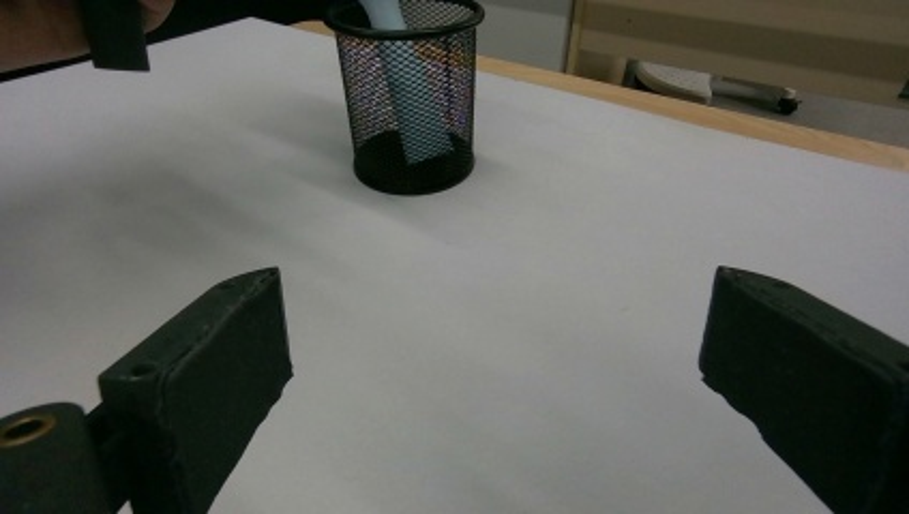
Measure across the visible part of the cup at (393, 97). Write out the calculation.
Actual span: about 7.4 cm
Endpoints: (346, 97), (472, 97)
Apparent span = 472 - 346 = 126 px
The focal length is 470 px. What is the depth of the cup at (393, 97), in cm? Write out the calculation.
Distance = focal length * actual span / apparent span = 470 * 7.4 / 126 = 27.6 cm
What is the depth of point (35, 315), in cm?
22.0
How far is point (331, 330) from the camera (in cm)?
21.2
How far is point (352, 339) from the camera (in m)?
0.208
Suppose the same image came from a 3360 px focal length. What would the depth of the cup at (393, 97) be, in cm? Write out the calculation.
Distance = focal length * actual span / apparent span = 3360 * 7.4 / 126 = 197.3 cm
